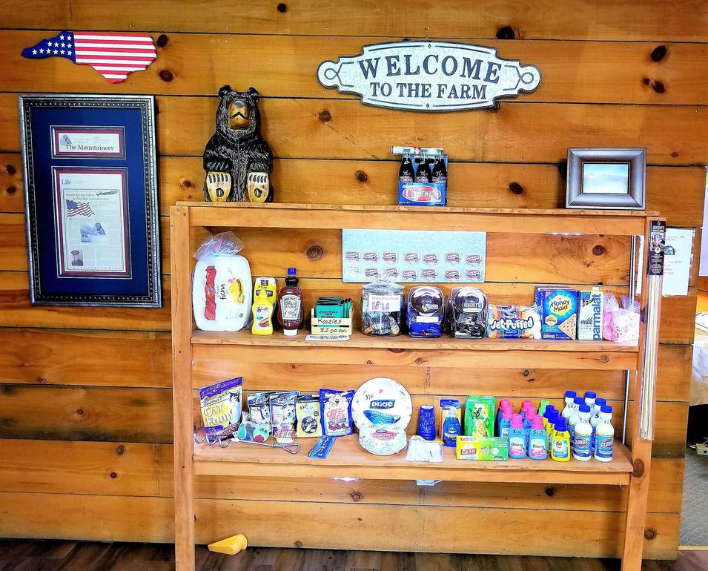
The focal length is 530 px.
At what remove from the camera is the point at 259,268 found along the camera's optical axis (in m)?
2.04

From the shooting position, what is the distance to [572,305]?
6.25 feet

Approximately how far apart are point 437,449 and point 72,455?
4.86 feet

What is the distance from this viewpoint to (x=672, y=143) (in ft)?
6.39

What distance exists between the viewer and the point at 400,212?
5.59ft

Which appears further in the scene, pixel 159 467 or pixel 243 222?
pixel 159 467

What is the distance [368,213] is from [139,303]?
986mm

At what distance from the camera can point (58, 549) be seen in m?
2.13

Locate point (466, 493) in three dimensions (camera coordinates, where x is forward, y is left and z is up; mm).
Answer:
(2121, -455, -840)

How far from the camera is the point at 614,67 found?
193 centimetres

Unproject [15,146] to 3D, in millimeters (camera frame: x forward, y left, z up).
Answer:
(2002, 1291, 530)

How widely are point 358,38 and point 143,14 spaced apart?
803 millimetres

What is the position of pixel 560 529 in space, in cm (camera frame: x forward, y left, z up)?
(213, -83, -99)

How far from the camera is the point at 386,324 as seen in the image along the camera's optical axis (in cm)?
186

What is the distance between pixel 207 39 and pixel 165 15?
18 cm

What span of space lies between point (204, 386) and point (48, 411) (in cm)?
67

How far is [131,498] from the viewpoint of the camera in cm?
217

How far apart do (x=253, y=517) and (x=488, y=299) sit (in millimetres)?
1303

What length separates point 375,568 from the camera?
2.05 metres

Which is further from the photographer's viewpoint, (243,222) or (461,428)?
(461,428)
